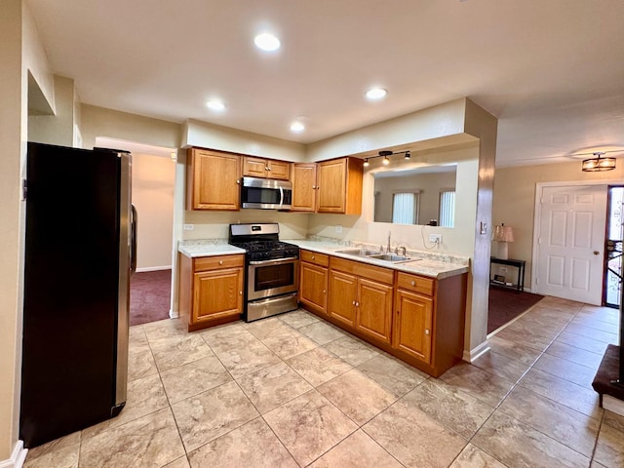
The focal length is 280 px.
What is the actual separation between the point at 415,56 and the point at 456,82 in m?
0.56

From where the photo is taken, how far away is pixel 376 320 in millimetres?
2959

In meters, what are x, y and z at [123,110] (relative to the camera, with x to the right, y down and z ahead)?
(-2.12, -1.39, 3.18)

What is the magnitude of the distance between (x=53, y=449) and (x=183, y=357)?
1118mm

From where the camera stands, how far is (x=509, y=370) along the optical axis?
2.68 metres

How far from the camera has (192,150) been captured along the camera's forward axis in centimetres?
342

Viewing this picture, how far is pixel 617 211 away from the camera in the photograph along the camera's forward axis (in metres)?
4.55

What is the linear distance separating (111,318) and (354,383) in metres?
1.92

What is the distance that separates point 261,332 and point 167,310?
161 centimetres

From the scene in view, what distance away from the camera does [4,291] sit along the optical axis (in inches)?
58.3

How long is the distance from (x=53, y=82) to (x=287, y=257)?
2849mm

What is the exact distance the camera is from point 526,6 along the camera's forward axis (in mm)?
1403

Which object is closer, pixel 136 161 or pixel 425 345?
pixel 425 345

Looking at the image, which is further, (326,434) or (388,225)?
(388,225)

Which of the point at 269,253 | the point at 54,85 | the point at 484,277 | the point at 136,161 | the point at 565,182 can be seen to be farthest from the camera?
the point at 136,161

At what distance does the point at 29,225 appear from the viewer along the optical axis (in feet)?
5.44

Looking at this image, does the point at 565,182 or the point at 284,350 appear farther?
the point at 565,182

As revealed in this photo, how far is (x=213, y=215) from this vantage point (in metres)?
3.91

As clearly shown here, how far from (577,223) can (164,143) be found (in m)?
6.57

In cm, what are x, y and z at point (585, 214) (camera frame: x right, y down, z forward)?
(459, -34, 474)

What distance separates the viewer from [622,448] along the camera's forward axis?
70.6 inches

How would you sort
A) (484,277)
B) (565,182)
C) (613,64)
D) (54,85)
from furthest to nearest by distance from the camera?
(565,182), (484,277), (54,85), (613,64)

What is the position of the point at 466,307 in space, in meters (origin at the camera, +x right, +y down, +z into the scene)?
(1.55, 0.74, 2.83)
